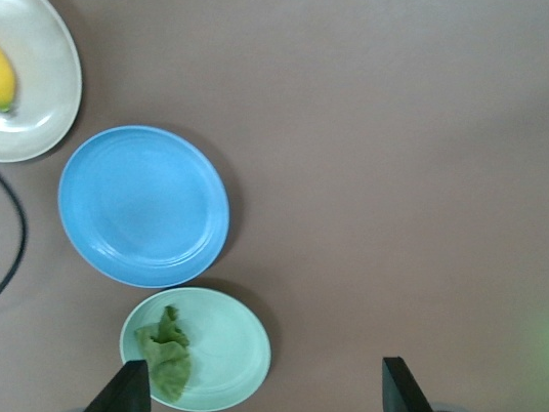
Need depth of pixel (357, 33) from the camera. Reply in plain English.
About 421 mm.
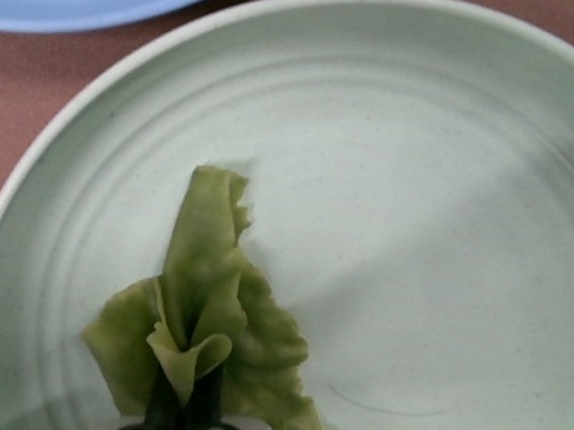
Need depth of pixel (491, 347) from the camera. Reply in plain English.
About 166 mm.
